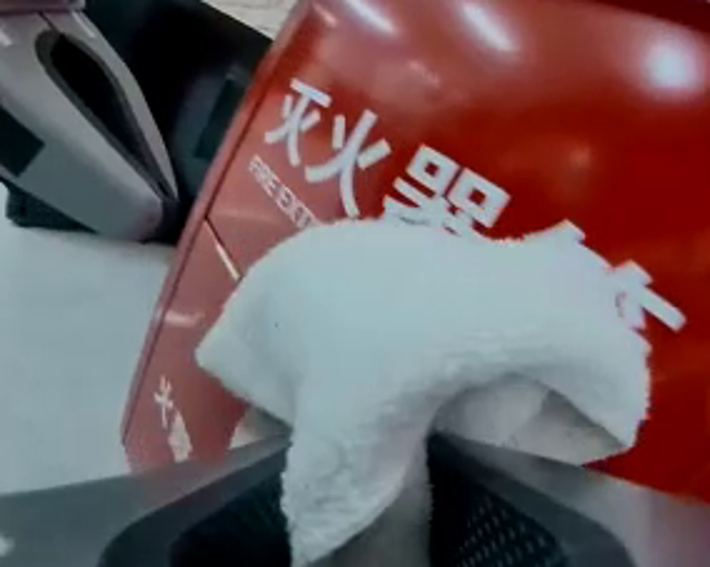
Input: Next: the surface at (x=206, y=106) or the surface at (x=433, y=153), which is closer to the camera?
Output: surface at (x=433, y=153)
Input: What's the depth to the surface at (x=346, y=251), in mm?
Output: 106
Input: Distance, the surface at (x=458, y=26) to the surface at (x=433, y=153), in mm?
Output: 58
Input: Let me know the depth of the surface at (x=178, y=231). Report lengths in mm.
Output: 783
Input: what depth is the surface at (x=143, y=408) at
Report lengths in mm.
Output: 338
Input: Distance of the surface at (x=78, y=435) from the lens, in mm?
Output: 370
